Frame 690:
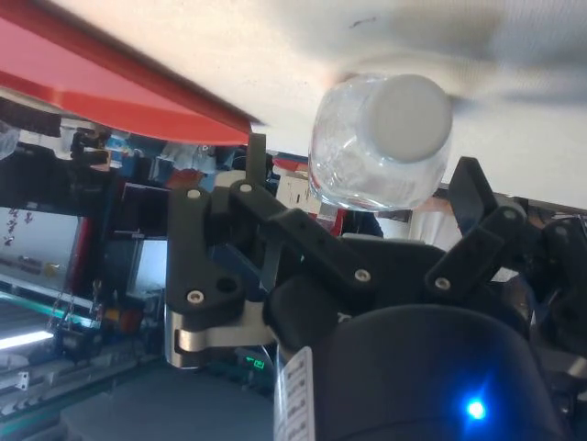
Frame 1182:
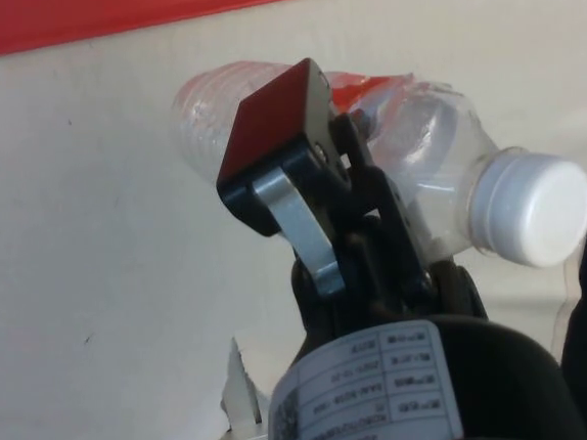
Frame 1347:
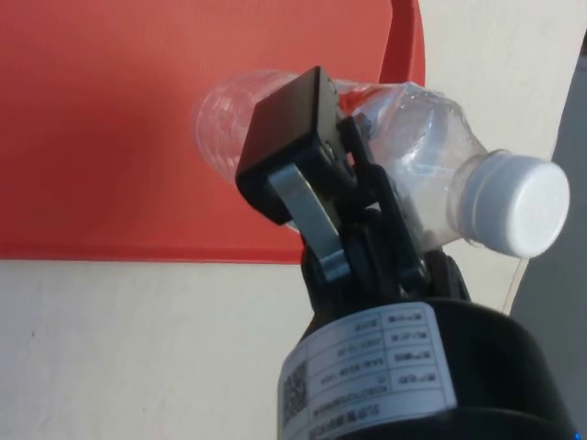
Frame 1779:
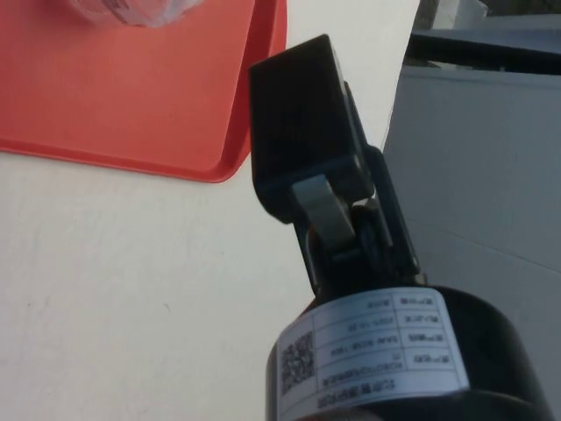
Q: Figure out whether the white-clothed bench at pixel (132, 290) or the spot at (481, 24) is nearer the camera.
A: the white-clothed bench at pixel (132, 290)
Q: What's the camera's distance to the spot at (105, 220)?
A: 0.5 meters
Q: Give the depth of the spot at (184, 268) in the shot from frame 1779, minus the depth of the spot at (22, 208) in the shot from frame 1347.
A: 0.2 meters
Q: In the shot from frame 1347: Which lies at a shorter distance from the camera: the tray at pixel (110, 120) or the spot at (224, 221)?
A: the tray at pixel (110, 120)
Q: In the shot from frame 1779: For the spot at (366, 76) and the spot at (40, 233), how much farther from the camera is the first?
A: 0.2 meters
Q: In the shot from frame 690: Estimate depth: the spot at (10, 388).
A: 3.3 meters
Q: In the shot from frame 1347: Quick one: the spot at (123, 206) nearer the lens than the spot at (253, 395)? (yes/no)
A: yes
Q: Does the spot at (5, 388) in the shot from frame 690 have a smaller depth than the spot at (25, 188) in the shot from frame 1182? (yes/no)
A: no
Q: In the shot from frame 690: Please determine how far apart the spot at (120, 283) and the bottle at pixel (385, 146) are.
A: 5.0 meters
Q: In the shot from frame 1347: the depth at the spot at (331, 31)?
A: 0.5 meters
